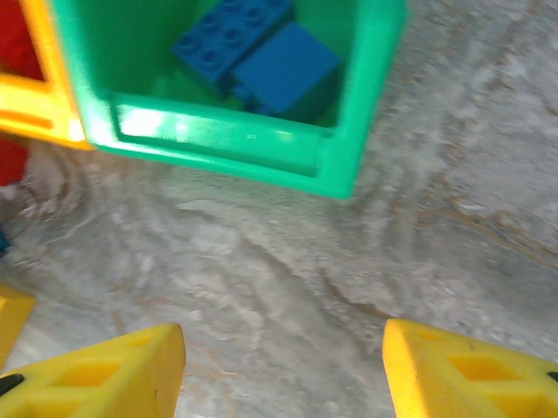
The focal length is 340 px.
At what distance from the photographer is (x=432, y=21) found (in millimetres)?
187

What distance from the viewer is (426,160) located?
16.8cm

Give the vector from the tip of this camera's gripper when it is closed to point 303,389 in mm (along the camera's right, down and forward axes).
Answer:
(9, 44, 56)

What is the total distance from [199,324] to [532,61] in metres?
0.21

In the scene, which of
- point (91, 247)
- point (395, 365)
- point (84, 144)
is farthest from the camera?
point (91, 247)

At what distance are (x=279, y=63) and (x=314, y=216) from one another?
73 millimetres

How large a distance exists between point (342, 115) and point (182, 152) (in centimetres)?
6.9

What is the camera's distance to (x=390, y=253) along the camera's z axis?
0.522 ft

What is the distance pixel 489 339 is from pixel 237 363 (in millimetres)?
111

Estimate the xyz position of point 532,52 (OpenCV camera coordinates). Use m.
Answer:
(0.131, -0.081, 0.175)

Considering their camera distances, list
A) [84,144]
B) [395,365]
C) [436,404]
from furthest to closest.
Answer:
[84,144]
[395,365]
[436,404]

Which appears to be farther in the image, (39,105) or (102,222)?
(102,222)

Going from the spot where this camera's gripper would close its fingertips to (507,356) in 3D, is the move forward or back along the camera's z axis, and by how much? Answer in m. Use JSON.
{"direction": "back", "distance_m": 0.025}

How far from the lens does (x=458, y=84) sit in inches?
6.91

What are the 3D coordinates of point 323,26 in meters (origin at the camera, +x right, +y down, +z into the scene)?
(0.024, -0.103, 0.190)

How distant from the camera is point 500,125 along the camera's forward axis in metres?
0.17

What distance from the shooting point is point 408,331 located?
8.1 centimetres

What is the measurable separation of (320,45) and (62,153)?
155mm

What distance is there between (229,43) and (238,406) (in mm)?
171

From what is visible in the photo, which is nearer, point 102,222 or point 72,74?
point 72,74

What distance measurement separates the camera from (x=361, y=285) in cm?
15.7

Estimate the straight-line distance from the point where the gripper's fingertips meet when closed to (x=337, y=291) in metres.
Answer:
0.07

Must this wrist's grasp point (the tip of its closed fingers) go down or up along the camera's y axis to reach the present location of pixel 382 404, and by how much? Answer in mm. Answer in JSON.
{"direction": "down", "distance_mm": 48}

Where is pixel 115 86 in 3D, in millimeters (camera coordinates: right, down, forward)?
(-72, -54, 148)

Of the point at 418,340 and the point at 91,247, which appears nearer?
the point at 418,340

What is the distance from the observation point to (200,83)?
7.22 inches

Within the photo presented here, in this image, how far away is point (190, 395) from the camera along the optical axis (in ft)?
0.51
